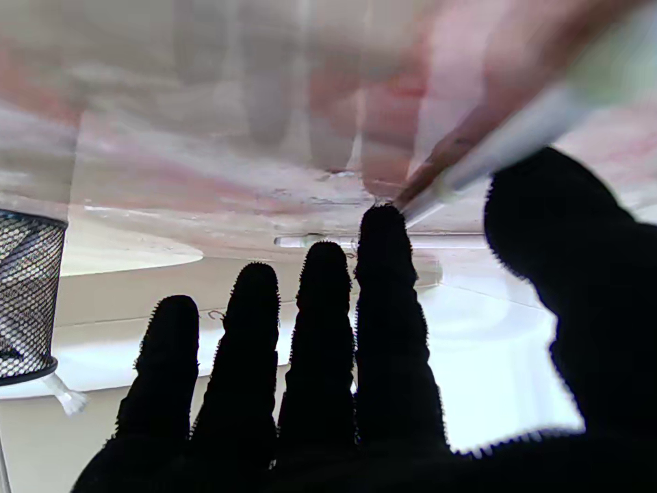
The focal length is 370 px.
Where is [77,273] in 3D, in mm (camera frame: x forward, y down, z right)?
(435, 32, -301)

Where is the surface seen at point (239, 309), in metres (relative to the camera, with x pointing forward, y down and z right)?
(0.135, 0.023, -0.033)

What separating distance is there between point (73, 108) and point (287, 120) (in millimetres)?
47

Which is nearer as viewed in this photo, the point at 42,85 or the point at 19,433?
the point at 42,85

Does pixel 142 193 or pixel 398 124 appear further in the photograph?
pixel 142 193

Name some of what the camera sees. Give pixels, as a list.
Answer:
- thin horizontal stick [294, 242]

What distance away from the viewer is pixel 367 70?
0.199 ft

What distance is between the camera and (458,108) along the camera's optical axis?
0.07 meters

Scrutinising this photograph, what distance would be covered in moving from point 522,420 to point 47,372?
67.8 centimetres

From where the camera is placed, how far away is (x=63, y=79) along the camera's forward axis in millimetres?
67

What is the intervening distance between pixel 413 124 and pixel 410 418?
73mm

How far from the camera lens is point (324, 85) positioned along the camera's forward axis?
6.6 cm

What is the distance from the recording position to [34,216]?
0.22m

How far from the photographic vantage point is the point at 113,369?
429mm

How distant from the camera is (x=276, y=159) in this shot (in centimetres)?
10.7

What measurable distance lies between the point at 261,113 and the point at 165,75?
0.02m

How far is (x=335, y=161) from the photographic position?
10.6 centimetres

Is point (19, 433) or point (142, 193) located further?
point (19, 433)
